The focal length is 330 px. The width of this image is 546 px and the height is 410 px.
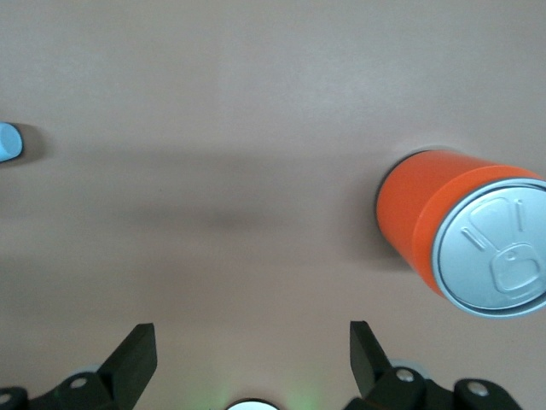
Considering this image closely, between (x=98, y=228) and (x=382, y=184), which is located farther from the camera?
(x=98, y=228)

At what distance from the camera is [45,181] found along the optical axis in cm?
56.2

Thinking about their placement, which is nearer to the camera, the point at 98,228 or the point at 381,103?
the point at 381,103

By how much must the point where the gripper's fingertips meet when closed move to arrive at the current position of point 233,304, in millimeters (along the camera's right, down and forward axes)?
(-67, 124, 453)

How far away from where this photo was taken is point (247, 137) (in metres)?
0.533

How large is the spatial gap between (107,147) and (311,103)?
34.2 cm

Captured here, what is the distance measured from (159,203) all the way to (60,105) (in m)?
0.219

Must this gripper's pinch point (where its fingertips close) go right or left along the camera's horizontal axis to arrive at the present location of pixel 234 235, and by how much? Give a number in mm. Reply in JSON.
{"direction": "left", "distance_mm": 61}

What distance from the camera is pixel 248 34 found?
0.490 metres

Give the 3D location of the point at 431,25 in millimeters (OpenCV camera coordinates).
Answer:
(229, -265, 479)

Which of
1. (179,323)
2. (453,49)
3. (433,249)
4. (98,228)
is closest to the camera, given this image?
(433,249)

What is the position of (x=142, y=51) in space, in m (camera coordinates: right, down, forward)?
(-0.203, -0.236, 0.501)

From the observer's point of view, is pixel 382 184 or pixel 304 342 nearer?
pixel 382 184

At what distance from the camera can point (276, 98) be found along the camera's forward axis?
0.515m

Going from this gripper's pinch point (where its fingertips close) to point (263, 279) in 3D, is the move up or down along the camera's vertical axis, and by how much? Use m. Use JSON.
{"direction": "down", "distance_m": 0.073}

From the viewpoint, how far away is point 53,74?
0.514 meters

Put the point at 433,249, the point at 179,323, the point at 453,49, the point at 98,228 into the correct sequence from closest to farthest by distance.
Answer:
the point at 433,249 < the point at 453,49 < the point at 98,228 < the point at 179,323

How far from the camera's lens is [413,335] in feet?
2.042

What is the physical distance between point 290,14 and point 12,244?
24.56 inches

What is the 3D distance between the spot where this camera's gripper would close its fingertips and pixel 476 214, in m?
0.294

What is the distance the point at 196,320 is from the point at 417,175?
0.467 metres

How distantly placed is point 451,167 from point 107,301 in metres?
0.624

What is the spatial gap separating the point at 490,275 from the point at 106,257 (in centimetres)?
59.6

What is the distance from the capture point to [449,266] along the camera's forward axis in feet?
1.193

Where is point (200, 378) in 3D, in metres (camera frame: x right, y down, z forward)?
(-0.152, 0.350, 0.666)

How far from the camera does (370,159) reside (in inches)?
21.08

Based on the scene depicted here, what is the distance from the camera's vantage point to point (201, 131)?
1.745ft
